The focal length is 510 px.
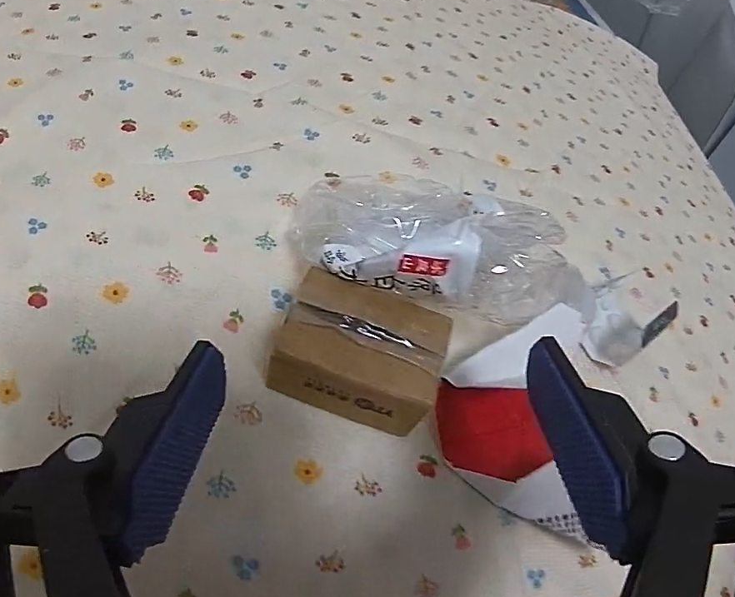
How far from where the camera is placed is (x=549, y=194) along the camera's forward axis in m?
0.258

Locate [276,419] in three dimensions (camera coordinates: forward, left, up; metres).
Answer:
(0.146, 0.026, -0.036)

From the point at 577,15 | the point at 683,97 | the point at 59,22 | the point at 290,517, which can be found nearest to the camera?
the point at 290,517

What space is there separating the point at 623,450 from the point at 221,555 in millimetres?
100

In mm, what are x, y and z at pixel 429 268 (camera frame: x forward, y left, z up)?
(143, -17, 8)

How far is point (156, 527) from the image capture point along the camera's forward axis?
7.4 centimetres

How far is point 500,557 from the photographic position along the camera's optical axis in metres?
0.142

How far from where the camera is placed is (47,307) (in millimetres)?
136

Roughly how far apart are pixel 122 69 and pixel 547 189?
226 mm

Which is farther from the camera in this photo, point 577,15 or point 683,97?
point 683,97

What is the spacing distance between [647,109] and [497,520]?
423 millimetres

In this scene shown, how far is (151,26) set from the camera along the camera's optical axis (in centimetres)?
22.9

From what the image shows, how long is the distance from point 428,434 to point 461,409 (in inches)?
0.54

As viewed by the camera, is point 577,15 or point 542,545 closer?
point 542,545

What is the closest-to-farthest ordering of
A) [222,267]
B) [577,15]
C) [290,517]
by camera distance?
[290,517], [222,267], [577,15]

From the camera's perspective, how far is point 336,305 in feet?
0.468

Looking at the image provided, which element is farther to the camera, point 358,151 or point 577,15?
point 577,15

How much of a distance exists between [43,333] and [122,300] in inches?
1.10

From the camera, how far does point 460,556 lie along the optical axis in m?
0.139

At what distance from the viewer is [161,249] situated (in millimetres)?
163

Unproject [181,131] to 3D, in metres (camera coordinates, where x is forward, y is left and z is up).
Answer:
(0.195, 0.078, 0.067)

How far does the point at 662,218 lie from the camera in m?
0.294
